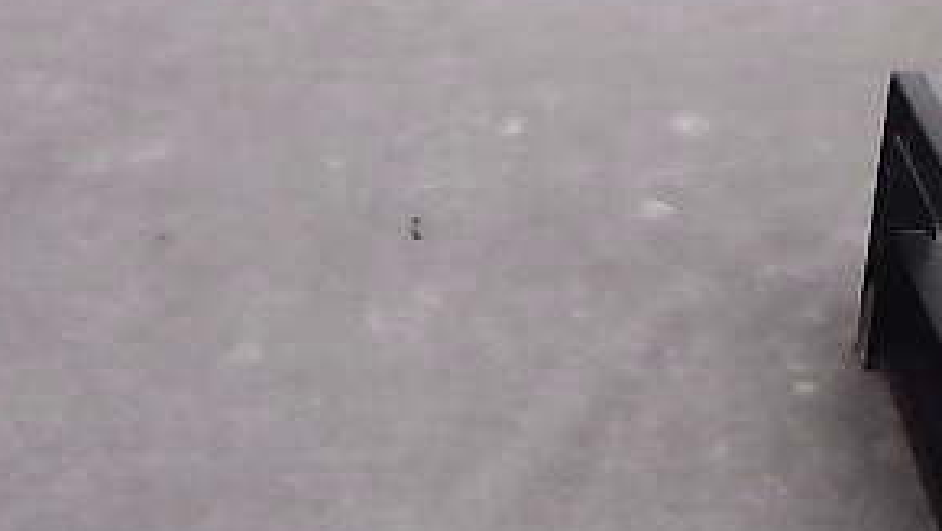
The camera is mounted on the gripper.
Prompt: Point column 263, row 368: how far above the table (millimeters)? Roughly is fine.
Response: It's 0 mm up.

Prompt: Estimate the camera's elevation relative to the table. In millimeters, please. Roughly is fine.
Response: It's 205 mm up.

